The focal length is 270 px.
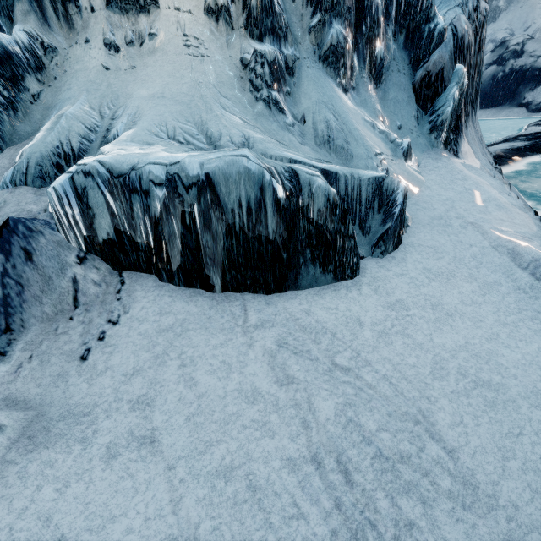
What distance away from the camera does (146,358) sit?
2.47m

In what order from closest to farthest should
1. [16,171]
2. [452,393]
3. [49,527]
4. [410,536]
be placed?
[49,527] → [410,536] → [452,393] → [16,171]

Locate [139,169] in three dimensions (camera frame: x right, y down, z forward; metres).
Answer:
(-1.21, -0.93, 2.50)

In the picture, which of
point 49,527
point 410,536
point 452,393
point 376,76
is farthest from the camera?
point 376,76

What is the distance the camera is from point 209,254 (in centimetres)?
275

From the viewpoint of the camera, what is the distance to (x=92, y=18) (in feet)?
14.8

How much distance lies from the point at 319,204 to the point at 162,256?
176cm

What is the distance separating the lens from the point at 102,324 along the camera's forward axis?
2.63m

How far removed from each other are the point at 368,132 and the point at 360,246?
11.3 feet

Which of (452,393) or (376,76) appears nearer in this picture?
(452,393)

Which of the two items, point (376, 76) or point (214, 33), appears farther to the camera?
point (376, 76)

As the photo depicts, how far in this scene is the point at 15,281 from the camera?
2.47m

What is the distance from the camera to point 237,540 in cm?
177

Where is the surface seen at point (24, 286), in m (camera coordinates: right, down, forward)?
(-2.28, 0.14, 2.50)

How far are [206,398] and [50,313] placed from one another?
1739mm

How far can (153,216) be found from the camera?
265 centimetres

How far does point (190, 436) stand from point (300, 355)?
3.86 ft

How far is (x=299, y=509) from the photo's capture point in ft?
6.25

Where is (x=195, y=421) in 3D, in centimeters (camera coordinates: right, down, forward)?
(-61, 123, 220)

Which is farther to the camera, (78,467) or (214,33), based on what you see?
(214,33)

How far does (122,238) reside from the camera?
2832 millimetres

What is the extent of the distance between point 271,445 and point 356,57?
26.0 ft

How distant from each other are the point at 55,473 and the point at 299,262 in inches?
106
